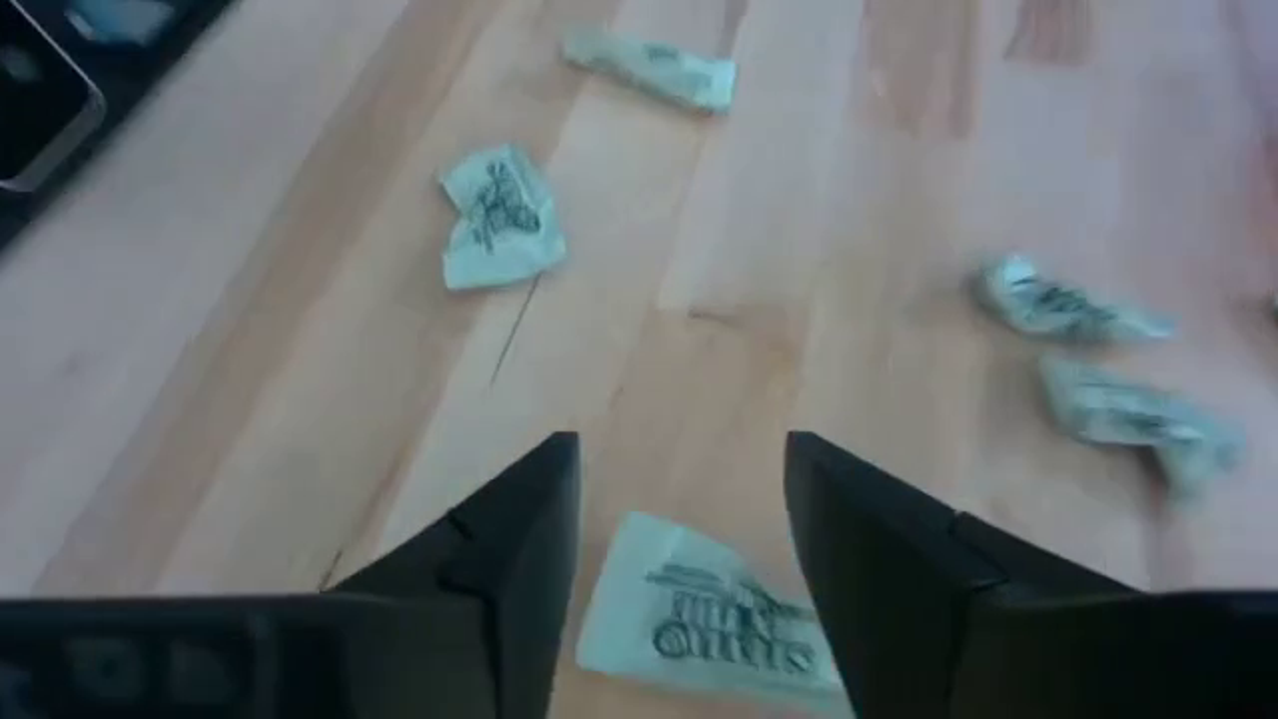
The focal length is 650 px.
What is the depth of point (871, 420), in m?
0.169
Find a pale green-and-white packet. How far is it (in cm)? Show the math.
Pixel: (508, 246)
Edges: (454, 227), (553, 203)
Span in pixels = √((553 - 454)² + (227 - 203)²) = 102 px
True span ≈ 2.9 cm
Depth = focal length · true span / span in pixels = 650 · 2.9 / 102 = 18.5 cm
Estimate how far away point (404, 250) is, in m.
0.192
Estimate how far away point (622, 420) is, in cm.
16.7
